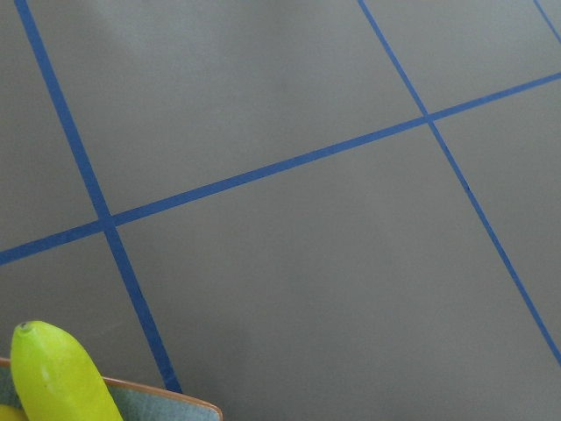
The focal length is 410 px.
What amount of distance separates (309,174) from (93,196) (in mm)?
210

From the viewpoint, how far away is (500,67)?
0.616 m

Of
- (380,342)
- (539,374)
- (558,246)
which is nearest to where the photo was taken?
(380,342)

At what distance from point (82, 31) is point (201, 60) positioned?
0.373 ft

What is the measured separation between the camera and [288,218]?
15.98 inches

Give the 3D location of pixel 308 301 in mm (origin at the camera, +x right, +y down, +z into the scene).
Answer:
(26, 85, 386)

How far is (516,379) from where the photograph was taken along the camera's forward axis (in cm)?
44.5

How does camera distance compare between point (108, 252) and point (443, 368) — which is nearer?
point (108, 252)

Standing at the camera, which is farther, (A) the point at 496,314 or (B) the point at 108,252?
(A) the point at 496,314

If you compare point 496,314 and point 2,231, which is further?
point 496,314

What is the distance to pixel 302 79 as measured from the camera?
46.9cm

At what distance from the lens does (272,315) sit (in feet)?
1.211

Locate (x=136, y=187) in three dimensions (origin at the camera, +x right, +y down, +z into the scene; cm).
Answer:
(-12.8, -2.2, 36.1)

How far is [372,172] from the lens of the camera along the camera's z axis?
1.519 ft

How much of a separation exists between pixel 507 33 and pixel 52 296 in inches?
28.70

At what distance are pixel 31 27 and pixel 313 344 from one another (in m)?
0.389

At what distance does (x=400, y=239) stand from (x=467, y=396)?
173 millimetres

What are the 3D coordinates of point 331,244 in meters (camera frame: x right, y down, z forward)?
(0.052, 0.033, 0.415)

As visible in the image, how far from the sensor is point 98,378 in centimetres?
24.1

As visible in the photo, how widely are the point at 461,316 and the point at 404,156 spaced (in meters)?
0.192

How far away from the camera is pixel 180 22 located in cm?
43.2

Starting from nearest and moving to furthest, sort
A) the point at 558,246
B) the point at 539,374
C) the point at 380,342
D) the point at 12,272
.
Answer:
1. the point at 12,272
2. the point at 380,342
3. the point at 539,374
4. the point at 558,246

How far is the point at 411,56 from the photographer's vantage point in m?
0.550
